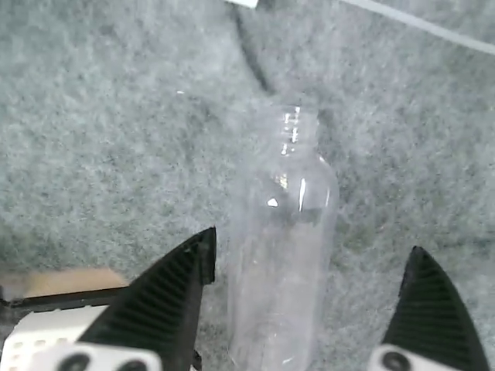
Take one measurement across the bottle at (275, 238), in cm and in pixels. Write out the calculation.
True size ≈ 5.0 cm
Opposite edges: (229, 233), (332, 246)
Size in pixels = √((332 − 229)² + (246 − 233)²) = 104 px
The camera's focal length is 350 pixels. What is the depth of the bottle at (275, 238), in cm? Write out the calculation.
Depth = focal length × true size / size in pixels = 350 × 5.0 / 104 = 16.8 cm
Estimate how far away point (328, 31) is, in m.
0.137
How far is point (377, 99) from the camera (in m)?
0.147
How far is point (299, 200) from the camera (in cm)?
15.8
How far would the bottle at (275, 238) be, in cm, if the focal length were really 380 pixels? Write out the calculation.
Depth = focal length × true size / size in pixels = 380 × 5.0 / 104 = 18.3 cm
